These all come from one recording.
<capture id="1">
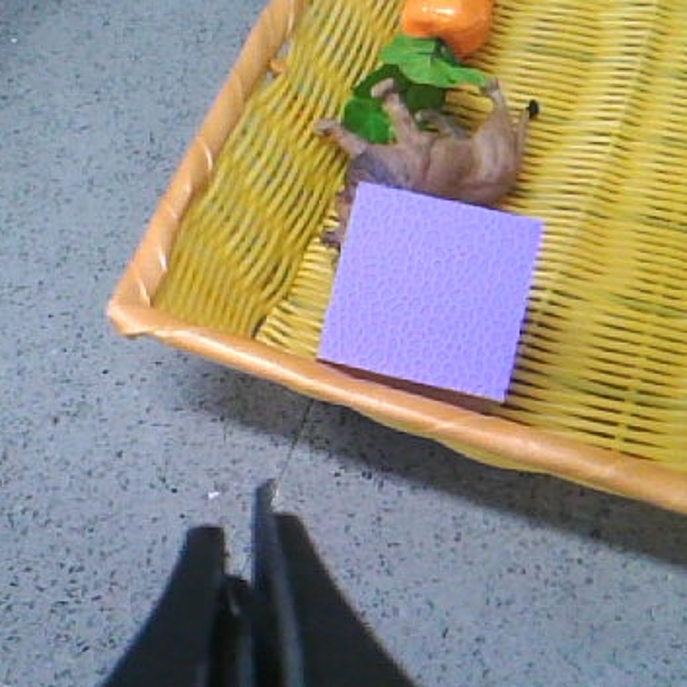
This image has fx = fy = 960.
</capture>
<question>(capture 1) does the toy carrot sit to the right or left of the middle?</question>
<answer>right</answer>
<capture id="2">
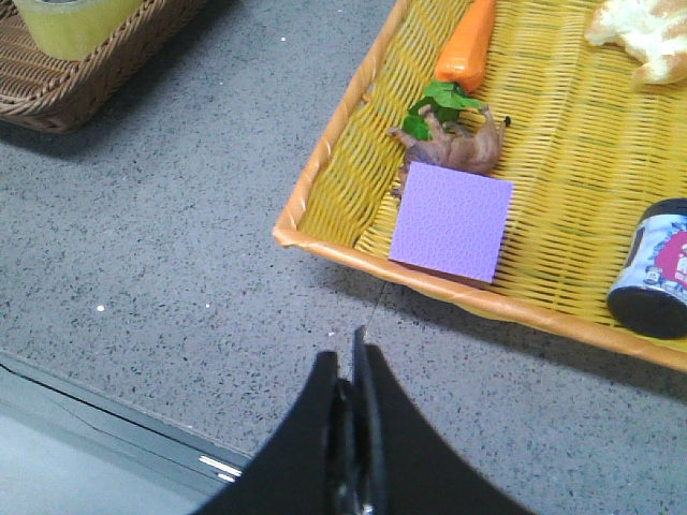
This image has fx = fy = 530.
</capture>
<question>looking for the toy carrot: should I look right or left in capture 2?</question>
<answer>right</answer>
